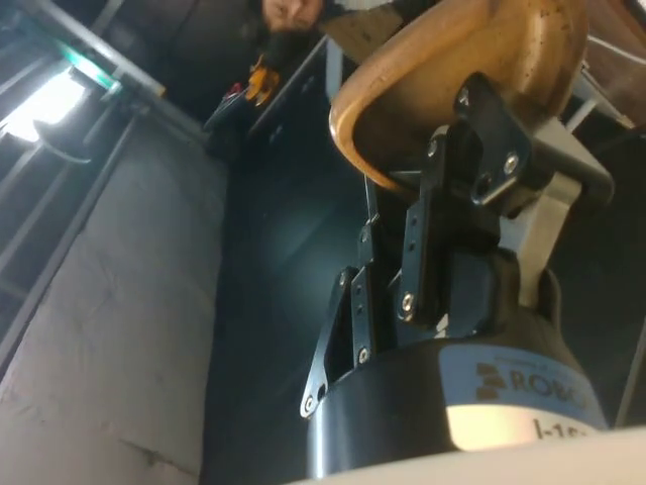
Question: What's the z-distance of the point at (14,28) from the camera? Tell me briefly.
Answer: Looks like 3.75 meters.

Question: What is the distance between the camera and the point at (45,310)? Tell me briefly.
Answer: 2.35 meters or so.

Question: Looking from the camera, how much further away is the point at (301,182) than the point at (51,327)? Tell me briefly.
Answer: Close to 0.98 meters.

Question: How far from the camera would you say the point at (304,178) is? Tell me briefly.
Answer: Depth: 3.28 meters.

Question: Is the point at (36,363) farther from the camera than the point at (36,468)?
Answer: Yes

